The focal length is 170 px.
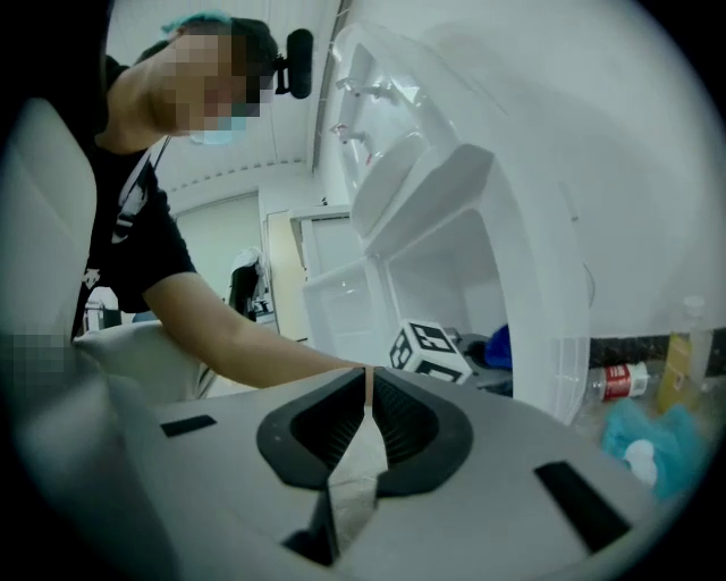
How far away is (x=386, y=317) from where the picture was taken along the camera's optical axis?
1.199 ft

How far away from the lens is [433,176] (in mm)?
131

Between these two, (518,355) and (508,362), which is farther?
(508,362)

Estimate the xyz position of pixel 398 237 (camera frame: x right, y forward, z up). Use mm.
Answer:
(51, 257, 78)

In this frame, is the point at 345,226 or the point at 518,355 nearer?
the point at 518,355

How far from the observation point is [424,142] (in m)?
0.12

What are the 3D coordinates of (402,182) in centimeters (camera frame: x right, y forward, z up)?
(3.9, 16.5, 11.4)

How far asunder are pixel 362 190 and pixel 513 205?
171 mm

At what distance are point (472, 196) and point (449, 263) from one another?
25.1 centimetres

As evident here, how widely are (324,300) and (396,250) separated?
304 mm

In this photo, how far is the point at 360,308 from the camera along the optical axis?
1.460 ft

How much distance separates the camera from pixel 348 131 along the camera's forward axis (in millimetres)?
289

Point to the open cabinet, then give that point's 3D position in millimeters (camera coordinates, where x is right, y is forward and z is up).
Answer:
(454, 274), at (202, 365, 31)

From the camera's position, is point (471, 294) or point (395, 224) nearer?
point (395, 224)

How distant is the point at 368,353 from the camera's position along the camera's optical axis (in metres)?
0.44

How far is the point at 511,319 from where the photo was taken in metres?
0.12

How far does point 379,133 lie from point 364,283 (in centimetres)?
31.8

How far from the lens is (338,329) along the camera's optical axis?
0.51m
